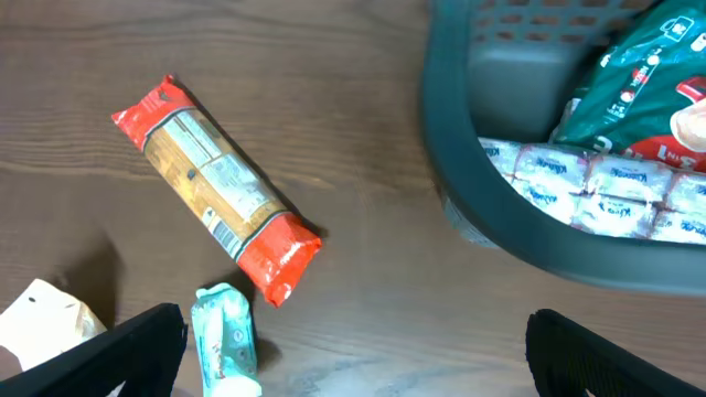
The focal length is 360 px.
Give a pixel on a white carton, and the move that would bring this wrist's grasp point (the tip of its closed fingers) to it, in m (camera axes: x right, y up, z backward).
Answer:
(40, 320), offset (-0.325, -0.093, -0.273)

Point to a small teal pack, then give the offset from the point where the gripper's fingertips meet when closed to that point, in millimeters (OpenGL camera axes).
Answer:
(226, 347), offset (-124, -112, -252)

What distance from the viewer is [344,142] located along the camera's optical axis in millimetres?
434

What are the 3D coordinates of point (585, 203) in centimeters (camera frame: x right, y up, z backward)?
(17.9, -0.4, -27.6)

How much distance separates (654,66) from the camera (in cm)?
29.6

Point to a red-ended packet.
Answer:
(215,189)

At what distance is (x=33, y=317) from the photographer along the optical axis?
0.372 meters

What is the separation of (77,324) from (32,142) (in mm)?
272

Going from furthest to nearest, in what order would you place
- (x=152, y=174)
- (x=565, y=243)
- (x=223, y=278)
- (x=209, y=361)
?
(x=152, y=174)
(x=223, y=278)
(x=209, y=361)
(x=565, y=243)

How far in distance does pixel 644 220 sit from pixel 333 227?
0.282 meters

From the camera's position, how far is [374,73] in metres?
0.453

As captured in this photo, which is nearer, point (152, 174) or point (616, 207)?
point (616, 207)

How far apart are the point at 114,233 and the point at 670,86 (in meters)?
0.582

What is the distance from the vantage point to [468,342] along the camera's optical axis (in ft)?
1.226

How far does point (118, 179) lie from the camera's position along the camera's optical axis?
444 mm

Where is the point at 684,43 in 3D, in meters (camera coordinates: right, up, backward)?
(0.267, 0.126, -0.288)

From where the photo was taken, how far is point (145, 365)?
0.082m

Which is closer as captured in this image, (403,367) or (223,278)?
(403,367)

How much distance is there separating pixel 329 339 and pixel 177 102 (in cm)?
32.8

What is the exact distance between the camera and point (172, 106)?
42.2cm
